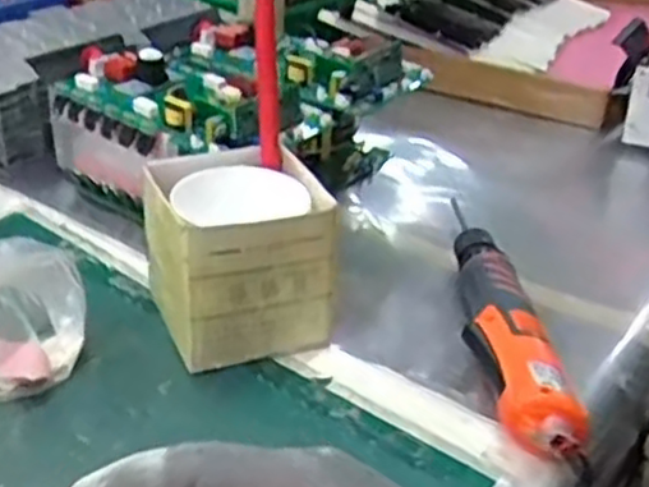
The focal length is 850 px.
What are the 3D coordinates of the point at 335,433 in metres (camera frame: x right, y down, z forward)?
(0.006, 0.116, 0.522)

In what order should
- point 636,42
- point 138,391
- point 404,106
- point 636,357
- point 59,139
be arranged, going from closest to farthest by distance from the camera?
point 138,391
point 636,357
point 59,139
point 636,42
point 404,106

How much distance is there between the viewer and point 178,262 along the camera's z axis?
20.75 inches

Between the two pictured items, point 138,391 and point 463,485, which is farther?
point 138,391

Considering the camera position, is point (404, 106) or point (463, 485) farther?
point (404, 106)

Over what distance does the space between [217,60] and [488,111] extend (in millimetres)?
350

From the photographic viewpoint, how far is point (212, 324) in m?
0.546

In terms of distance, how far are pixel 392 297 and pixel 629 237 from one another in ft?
1.275

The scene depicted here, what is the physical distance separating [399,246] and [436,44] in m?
0.345

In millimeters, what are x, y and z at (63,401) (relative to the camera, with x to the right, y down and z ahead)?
(-165, 101, 526)

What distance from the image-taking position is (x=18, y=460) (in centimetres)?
48.4

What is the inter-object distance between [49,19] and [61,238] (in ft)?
1.158

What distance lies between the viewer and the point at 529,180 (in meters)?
0.918

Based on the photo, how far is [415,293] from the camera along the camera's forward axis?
0.668 m

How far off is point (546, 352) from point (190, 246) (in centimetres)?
22.4

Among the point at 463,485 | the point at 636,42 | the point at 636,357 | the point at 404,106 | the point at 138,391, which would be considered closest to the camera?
the point at 463,485

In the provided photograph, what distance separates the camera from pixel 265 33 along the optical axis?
1.822 feet

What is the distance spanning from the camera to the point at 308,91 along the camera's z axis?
2.404 ft

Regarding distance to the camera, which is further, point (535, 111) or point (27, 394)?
point (535, 111)

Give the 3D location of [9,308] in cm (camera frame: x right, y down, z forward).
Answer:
(-22.2, 4.6, 58.3)

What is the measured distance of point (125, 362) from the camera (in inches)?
22.14

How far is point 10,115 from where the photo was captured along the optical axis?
0.784 metres

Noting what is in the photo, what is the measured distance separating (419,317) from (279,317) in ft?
0.412
